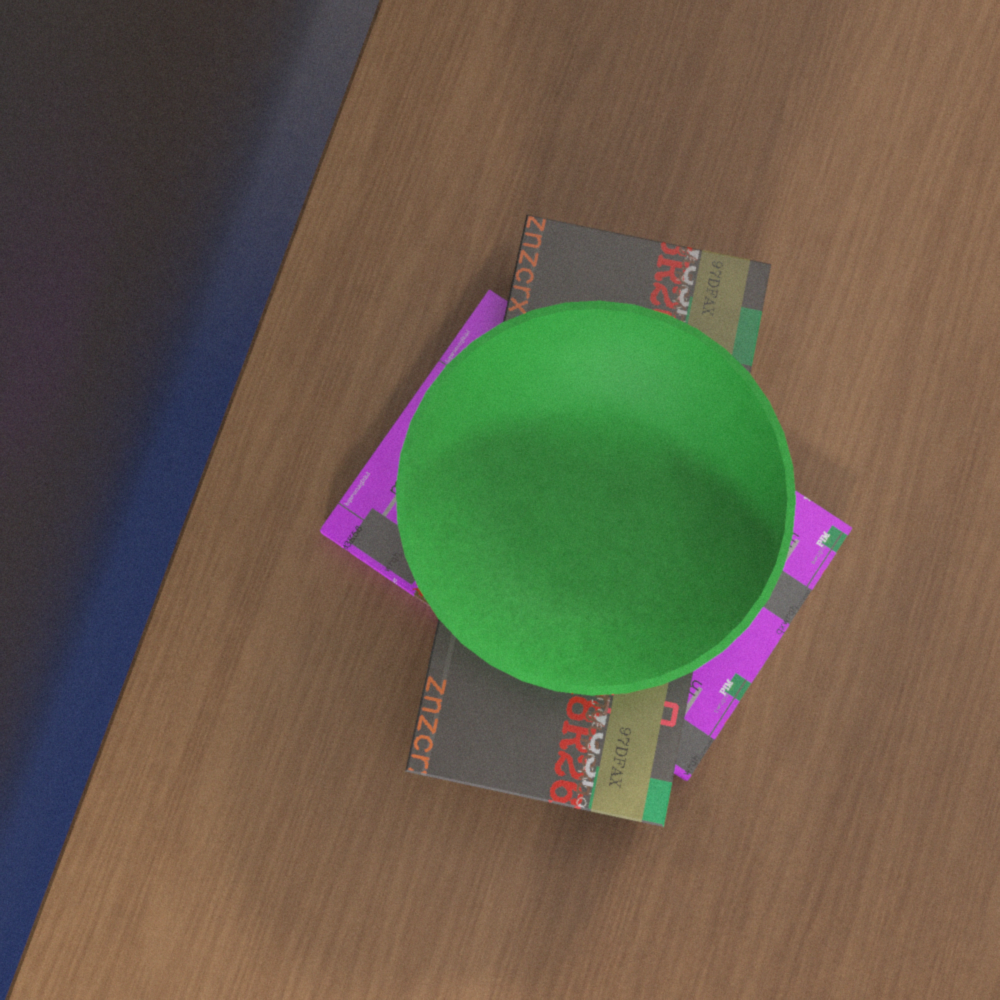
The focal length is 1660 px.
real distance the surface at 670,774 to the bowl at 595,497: 10.4 cm
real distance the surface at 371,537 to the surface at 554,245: 13.6 cm
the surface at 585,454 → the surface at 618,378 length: 3.0 cm
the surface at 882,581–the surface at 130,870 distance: 31.9 cm
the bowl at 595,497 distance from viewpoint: 60.8 cm
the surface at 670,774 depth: 59.5 cm
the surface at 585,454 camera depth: 61.0 cm
